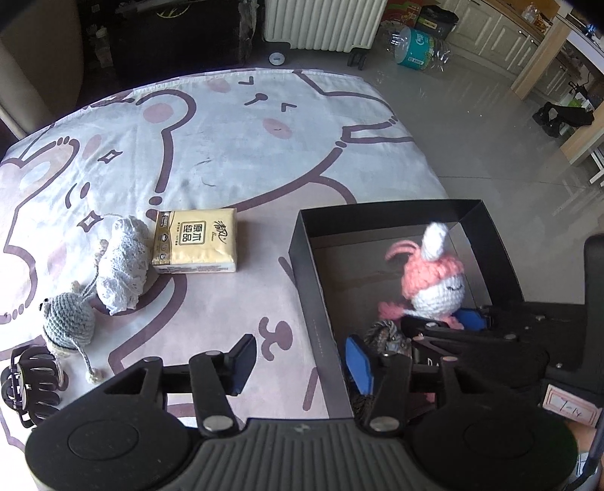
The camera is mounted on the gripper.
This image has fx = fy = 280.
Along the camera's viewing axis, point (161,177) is 0.27 m out.
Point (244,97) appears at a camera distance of 0.34 m.
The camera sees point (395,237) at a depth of 0.28 m.
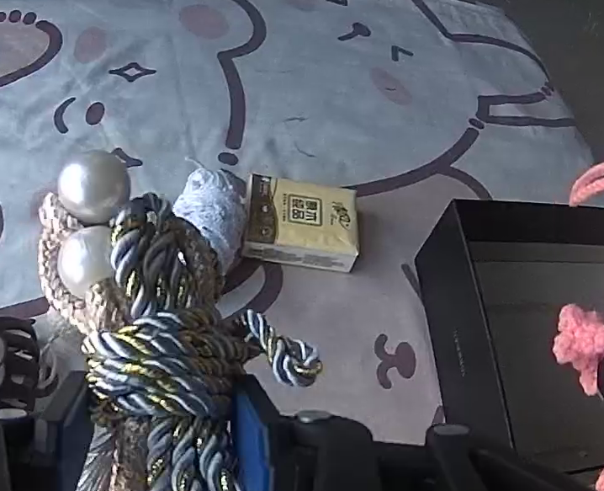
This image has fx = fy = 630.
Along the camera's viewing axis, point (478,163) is 0.51 m out.
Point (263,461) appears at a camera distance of 0.11 m.
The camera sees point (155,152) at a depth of 0.44 m.
